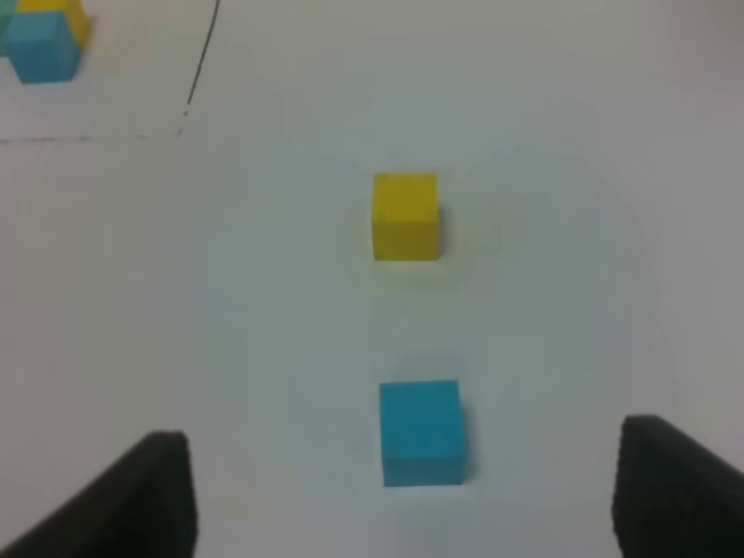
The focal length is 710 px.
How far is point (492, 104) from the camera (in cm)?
54.9
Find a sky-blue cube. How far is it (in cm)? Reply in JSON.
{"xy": [420, 434], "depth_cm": 34.1}
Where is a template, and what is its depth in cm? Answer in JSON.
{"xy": [40, 40], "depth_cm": 55.6}
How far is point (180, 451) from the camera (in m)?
0.113
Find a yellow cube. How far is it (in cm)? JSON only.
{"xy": [406, 216], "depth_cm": 42.6}
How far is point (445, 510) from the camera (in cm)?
35.5
